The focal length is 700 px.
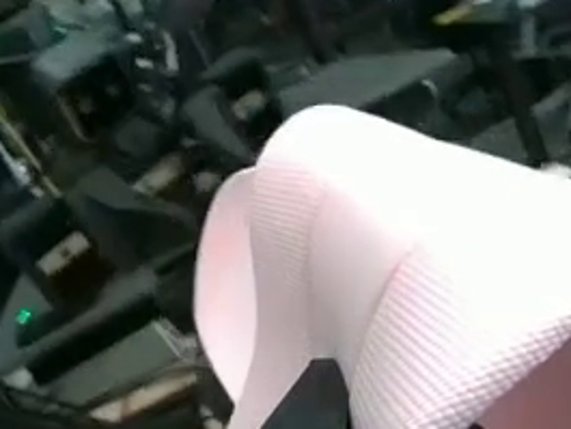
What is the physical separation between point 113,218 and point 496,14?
2414mm

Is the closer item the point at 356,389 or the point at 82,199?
the point at 356,389

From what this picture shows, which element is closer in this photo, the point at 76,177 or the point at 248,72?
the point at 76,177

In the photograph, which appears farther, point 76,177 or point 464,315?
point 76,177

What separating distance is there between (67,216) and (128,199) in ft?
0.110

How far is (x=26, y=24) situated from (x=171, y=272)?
0.791 feet

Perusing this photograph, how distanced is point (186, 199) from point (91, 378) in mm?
587

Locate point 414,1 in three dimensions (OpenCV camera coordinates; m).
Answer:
(0.668, -1.092, 3.690)

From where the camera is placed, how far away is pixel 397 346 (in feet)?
0.275

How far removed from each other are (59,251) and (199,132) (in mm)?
104

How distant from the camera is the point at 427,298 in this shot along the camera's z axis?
0.086 meters

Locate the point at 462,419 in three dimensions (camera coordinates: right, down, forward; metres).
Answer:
(0.019, 0.022, 0.072)

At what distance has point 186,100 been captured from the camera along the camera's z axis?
42.4 centimetres

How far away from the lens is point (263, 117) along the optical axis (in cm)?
43.3

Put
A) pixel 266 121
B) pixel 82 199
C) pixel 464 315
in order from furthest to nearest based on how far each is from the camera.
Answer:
pixel 266 121, pixel 82 199, pixel 464 315

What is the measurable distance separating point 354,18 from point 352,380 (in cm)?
379.5

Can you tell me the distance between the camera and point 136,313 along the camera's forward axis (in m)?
0.949

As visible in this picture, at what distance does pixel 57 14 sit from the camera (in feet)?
1.442

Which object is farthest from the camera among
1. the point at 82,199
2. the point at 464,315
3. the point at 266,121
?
the point at 266,121

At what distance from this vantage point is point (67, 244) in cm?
38.7

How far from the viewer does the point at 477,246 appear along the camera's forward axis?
0.090 metres

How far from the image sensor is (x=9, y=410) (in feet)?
2.055

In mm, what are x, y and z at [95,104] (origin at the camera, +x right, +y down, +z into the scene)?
(-111, -63, 417)
